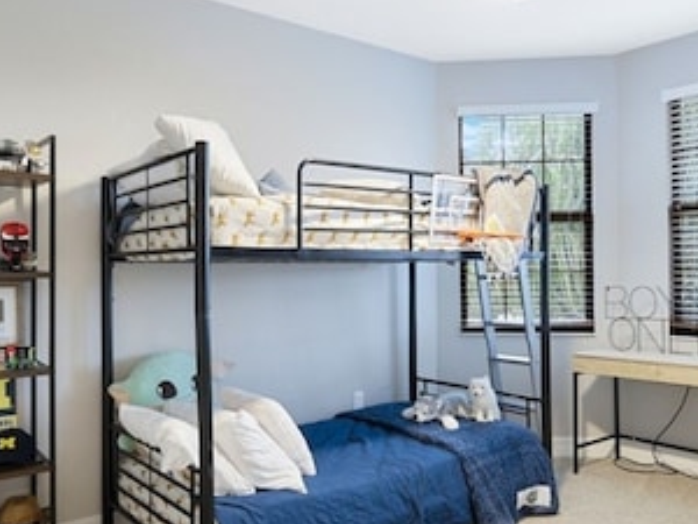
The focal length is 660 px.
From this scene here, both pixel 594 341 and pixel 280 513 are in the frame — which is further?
pixel 594 341

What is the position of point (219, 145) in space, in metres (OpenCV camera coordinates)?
(-0.52, -0.47, 2.70)

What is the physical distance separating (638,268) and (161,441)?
130 inches

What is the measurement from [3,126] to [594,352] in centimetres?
350

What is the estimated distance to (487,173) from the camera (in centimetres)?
369

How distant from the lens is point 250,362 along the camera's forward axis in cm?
369

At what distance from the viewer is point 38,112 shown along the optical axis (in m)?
3.03

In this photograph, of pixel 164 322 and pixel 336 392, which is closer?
pixel 164 322

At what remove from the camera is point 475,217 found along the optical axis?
11.6 ft

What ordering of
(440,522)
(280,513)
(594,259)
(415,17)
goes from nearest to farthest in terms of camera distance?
(280,513) → (440,522) → (415,17) → (594,259)

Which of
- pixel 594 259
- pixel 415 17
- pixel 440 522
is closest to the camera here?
pixel 440 522

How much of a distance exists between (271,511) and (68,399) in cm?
121

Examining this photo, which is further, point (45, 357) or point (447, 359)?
point (447, 359)

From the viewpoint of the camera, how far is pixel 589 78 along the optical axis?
14.8ft

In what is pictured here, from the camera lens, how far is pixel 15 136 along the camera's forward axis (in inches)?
117

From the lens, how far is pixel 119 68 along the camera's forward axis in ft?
10.7

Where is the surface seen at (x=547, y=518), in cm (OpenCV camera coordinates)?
(102, 132, 334)

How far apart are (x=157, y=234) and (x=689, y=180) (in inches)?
131

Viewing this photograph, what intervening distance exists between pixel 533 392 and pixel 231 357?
188 centimetres

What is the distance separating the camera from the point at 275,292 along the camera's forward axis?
3.79 metres

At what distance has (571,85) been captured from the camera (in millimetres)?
4512

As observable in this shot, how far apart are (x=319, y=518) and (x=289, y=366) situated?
1388 mm

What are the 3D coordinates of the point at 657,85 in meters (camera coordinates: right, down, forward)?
(2.00, -1.14, 4.29)
